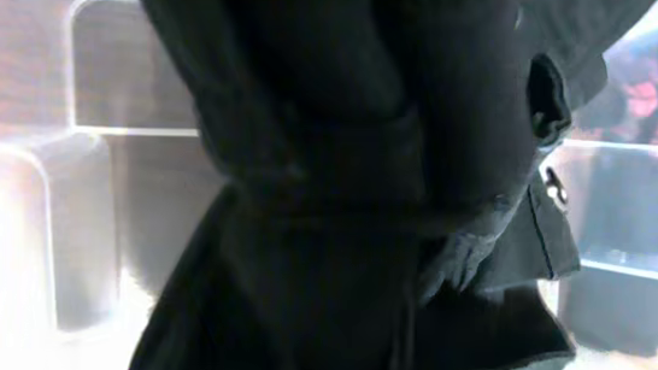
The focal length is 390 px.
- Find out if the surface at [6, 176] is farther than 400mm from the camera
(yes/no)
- no
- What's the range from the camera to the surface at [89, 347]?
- The camera is 208mm from the surface at [89, 347].
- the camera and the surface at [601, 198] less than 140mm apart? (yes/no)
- no
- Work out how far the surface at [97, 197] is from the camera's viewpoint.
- The depth is 202mm.
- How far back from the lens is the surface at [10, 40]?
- Close to 185mm.
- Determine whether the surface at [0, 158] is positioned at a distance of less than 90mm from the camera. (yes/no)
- no
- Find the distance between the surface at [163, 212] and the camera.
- Around 210mm.
